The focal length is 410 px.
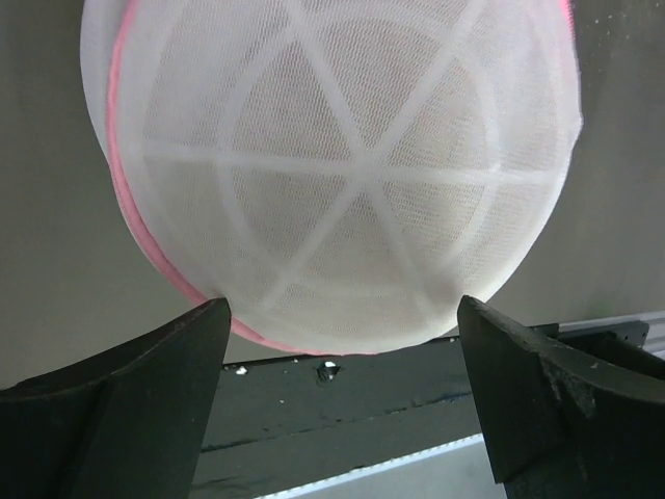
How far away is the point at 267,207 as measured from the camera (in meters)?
0.126

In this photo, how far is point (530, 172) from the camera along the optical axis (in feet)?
0.444

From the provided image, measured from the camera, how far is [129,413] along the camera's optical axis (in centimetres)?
8.1

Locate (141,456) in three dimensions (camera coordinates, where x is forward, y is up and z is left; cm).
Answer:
(8.5, -4.4, 4.2)

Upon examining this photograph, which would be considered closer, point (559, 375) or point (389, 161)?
point (559, 375)

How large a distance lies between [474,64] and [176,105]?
8.6cm

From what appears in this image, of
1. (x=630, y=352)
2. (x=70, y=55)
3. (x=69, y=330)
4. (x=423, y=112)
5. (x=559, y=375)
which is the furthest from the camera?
(x=630, y=352)

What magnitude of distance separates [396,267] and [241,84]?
0.076m

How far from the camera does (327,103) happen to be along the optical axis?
11.4 cm

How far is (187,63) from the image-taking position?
0.108 meters

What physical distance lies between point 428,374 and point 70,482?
325 mm

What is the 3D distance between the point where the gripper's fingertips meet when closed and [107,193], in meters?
0.137

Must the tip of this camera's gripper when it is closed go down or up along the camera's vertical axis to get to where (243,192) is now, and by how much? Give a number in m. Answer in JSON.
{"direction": "up", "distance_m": 0.037}

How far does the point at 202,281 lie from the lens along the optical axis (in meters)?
0.140

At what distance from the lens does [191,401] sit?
0.369 ft

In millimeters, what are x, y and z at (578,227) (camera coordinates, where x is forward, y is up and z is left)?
(391, 22, -234)

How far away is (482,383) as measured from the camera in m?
0.119

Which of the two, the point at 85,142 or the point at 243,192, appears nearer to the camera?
the point at 243,192

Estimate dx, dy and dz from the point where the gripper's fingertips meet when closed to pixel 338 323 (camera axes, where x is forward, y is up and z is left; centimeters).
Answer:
(0.1, -0.8, 0.1)

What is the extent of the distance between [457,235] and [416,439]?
30.3 cm

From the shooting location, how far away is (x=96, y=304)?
0.713ft

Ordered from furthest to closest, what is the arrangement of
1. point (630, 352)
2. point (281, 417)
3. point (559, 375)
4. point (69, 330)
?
point (630, 352)
point (281, 417)
point (69, 330)
point (559, 375)

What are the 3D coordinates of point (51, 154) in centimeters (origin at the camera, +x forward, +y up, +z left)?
(18.7, 4.5, 13.3)

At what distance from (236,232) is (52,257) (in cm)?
13.1

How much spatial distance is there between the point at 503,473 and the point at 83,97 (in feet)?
0.723

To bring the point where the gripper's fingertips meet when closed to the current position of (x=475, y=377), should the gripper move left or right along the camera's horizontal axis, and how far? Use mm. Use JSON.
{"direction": "right", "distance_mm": 42}

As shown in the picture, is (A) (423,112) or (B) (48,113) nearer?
(A) (423,112)
